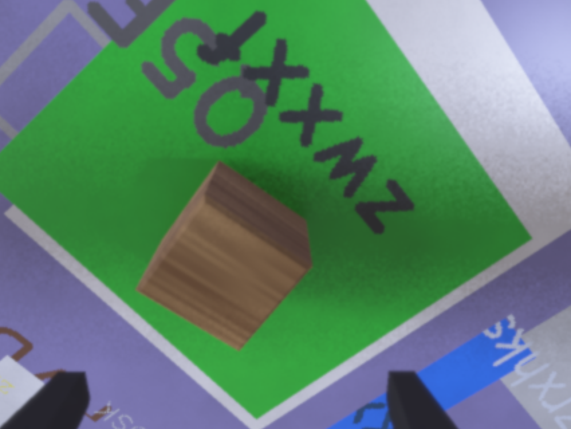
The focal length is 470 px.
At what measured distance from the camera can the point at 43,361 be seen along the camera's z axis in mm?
217

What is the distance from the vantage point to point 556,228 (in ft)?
0.64

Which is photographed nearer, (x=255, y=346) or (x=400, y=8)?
(x=400, y=8)

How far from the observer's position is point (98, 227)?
192mm

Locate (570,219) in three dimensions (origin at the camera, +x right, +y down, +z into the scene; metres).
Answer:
(0.116, 0.002, 0.193)

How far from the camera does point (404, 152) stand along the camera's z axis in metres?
0.18

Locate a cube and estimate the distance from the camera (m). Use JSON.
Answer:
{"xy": [228, 258], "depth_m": 0.151}

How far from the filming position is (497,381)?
224 mm

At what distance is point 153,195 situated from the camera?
187 millimetres

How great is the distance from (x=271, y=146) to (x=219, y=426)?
14.3cm

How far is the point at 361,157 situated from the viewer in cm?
18.3

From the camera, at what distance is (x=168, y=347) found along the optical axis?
0.21 m

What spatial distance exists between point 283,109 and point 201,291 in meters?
0.07

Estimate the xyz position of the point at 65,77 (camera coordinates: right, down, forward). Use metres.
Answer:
(-0.079, -0.049, 0.170)

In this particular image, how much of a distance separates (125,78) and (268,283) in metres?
0.09

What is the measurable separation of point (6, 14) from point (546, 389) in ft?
0.91
